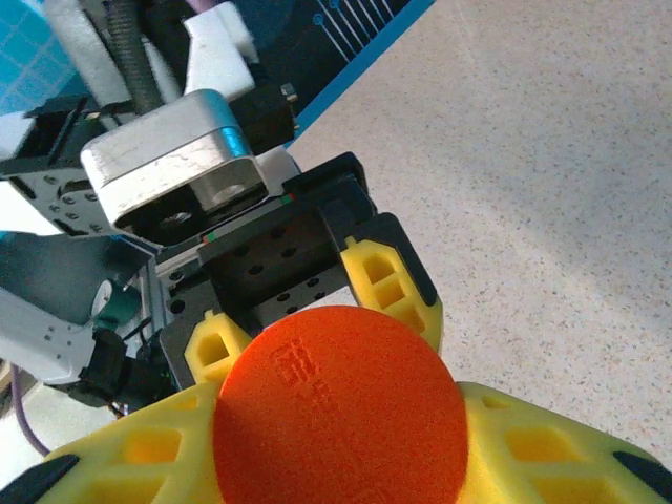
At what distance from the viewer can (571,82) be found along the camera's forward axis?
0.45m

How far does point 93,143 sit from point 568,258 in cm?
37.1

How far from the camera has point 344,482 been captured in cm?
6.9

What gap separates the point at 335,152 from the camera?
2.089ft

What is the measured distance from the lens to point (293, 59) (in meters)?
0.72

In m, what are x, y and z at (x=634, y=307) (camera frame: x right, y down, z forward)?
(0.230, 0.039, 0.315)

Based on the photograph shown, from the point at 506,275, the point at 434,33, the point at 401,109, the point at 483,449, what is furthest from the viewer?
the point at 434,33

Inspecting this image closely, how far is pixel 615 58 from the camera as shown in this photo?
426 millimetres

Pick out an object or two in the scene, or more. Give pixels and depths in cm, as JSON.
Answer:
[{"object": "orange cap", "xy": [341, 415], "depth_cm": 7.4}]

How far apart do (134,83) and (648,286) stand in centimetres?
36.9

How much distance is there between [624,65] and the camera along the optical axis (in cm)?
41.7

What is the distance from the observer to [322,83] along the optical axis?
765 millimetres

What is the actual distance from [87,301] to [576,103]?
906 mm

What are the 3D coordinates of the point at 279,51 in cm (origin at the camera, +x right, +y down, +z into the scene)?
(-9.9, -35.1, 70.2)

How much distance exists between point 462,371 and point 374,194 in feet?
0.86

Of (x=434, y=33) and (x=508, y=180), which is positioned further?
(x=434, y=33)

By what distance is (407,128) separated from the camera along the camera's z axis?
1.856ft

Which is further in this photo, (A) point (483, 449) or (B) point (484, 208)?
(B) point (484, 208)
